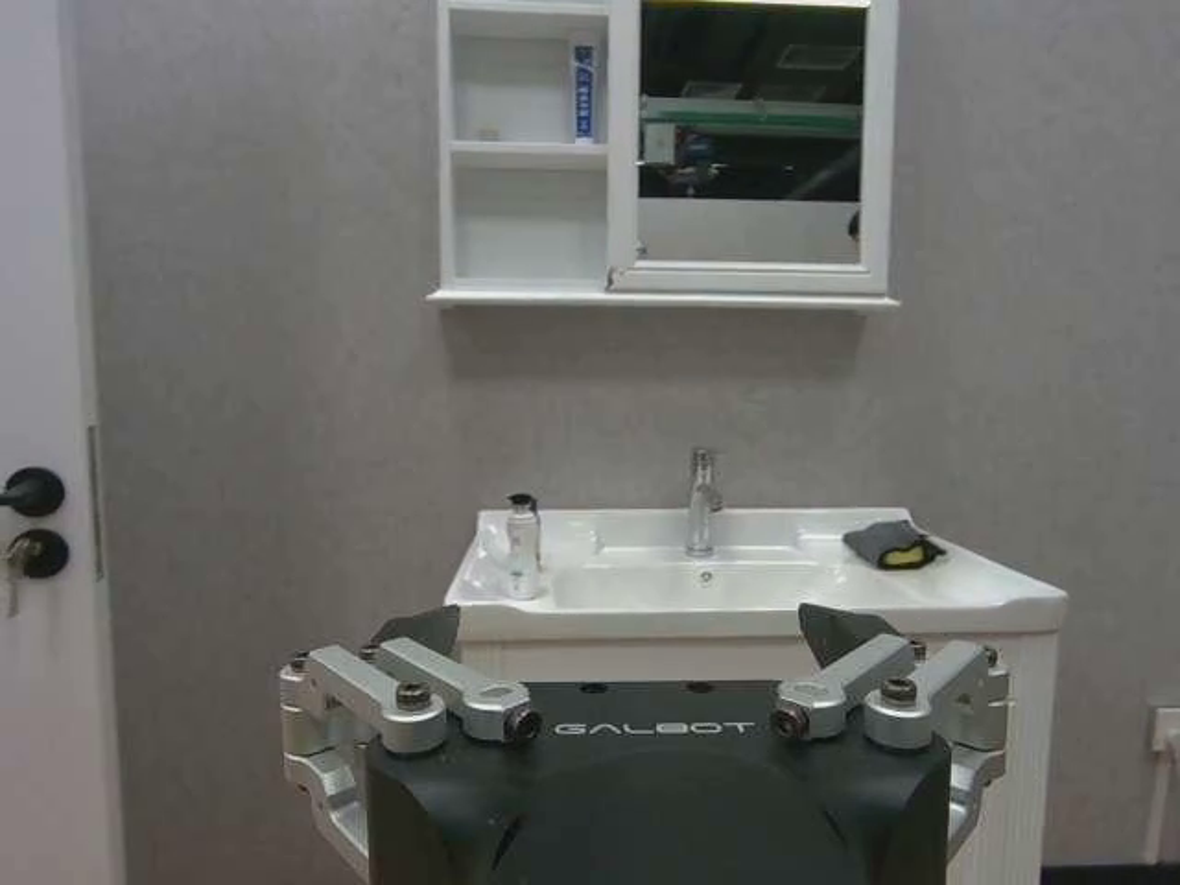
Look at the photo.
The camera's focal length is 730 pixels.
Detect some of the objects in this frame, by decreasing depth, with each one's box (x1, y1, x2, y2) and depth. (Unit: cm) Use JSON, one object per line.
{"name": "silver faucet", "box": [686, 448, 723, 559], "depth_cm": 126.1}
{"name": "dark gray cloth", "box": [843, 520, 946, 570], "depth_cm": 122.0}
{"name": "white sink", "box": [446, 509, 1066, 640], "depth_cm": 120.9}
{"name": "white mirror cabinet", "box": [430, 0, 898, 310], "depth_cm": 120.8}
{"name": "white door", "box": [0, 0, 124, 885], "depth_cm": 118.6}
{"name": "key", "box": [2, 537, 41, 620], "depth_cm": 110.5}
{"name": "black door handle", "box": [0, 466, 66, 518], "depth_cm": 109.3}
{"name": "clear soap dispenser bottle", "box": [507, 492, 540, 601], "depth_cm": 99.3}

